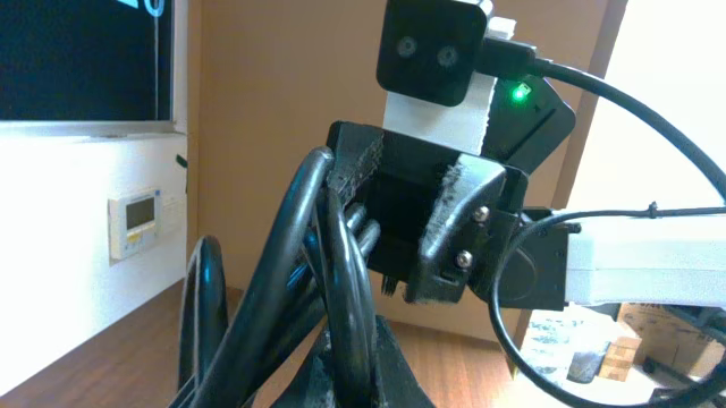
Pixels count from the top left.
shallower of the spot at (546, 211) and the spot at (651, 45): The spot at (546, 211).
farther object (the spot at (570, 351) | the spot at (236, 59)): The spot at (570, 351).
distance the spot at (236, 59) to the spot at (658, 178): 2.3 m.
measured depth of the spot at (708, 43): 1.9 m.
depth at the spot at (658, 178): 2.1 m.
